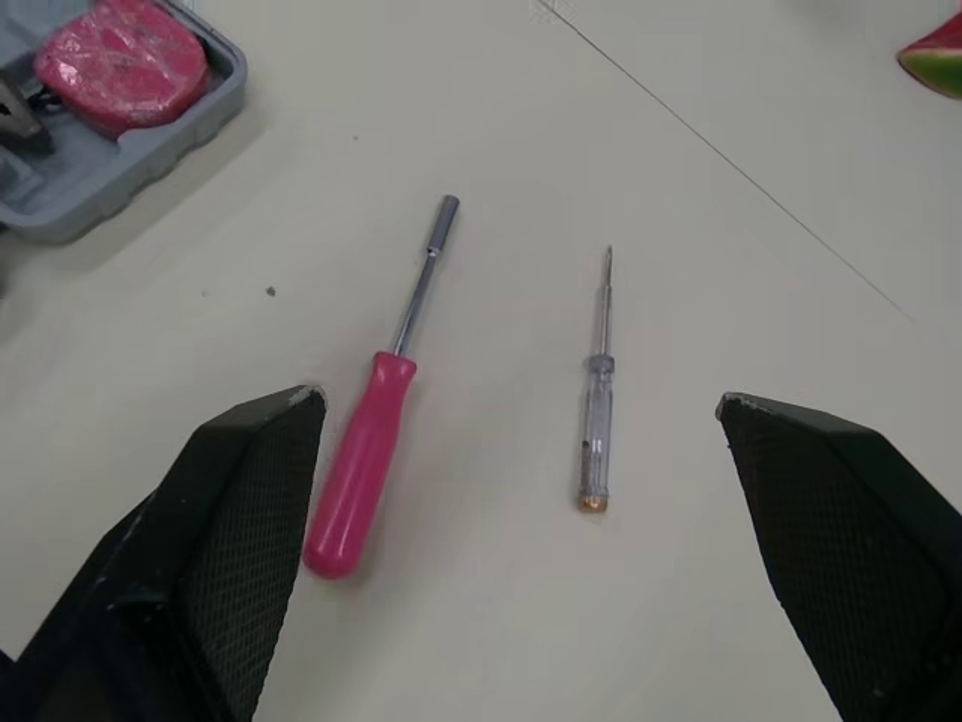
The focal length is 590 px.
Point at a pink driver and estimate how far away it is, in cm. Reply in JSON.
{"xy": [359, 467], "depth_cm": 20.9}
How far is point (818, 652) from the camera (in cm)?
7.5
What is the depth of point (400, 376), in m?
0.229
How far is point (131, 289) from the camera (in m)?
0.223
